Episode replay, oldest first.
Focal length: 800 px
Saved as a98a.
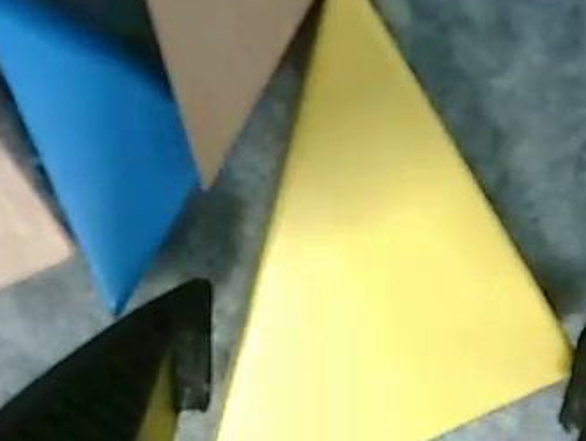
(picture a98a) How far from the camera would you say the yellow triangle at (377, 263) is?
Seen from the camera, the yellow triangle at (377, 263) lies at a depth of 11.2 cm.

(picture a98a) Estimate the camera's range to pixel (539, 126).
The camera is separated from pixel (539, 126) by 11.1 cm.

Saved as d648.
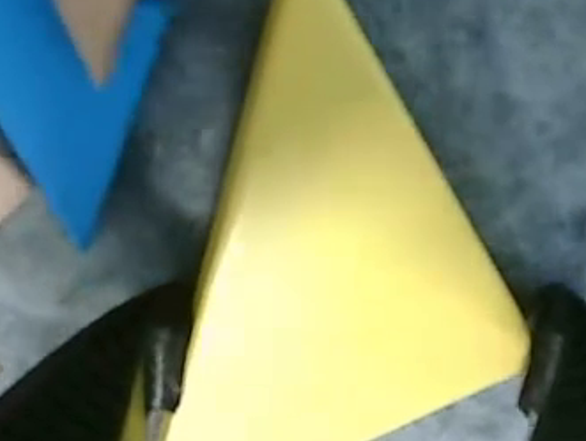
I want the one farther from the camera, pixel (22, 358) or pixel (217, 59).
Of the two, pixel (22, 358) and pixel (217, 59), the farther is pixel (22, 358).

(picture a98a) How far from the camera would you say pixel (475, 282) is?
The picture puts pixel (475, 282) at a depth of 11.4 cm.

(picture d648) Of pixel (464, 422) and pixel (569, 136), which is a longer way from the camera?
For pixel (464, 422) versus pixel (569, 136), the deeper object is pixel (464, 422).

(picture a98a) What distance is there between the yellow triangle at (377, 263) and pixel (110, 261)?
The Euclidean distance from the yellow triangle at (377, 263) to pixel (110, 261) measures 3.7 cm.

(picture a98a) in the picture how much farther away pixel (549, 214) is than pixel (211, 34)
The range offset of pixel (549, 214) beyond pixel (211, 34) is 2.6 cm.

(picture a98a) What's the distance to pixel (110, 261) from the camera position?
The picture puts pixel (110, 261) at a depth of 11.0 cm.

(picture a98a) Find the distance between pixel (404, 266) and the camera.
The picture puts pixel (404, 266) at a depth of 11.2 cm.

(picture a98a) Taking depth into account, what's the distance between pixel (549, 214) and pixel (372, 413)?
A straight line from pixel (549, 214) to pixel (372, 413) would be 4.0 cm long.

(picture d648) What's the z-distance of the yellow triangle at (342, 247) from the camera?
The distance between the lens and the yellow triangle at (342, 247) is 9.9 cm.

